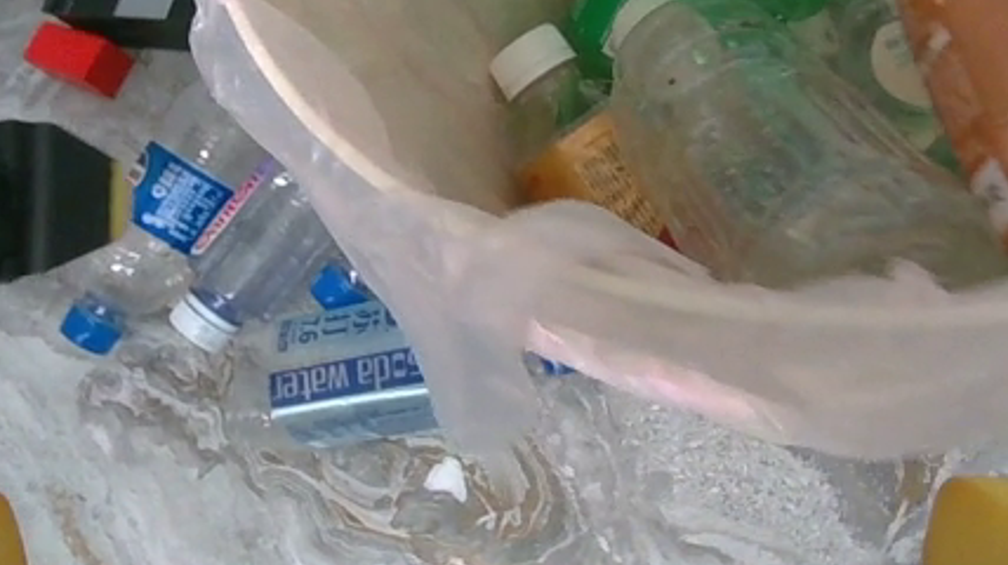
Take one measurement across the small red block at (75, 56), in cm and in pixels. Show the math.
Real size ≈ 6.4 cm
Edge pixels: (33, 39), (125, 76)
Apparent size = √((125 - 33)² + (76 - 39)²) = 99 px
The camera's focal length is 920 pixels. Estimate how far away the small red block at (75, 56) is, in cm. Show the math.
Depth = focal length × real size / apparent size = 920 × 6.4 / 99 = 59.5 cm
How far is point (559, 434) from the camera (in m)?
0.420
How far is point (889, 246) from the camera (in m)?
0.196
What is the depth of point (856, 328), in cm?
11.4
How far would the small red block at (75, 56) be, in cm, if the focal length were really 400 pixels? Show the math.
Depth = focal length × real size / apparent size = 400 × 6.4 / 99 = 25.9 cm
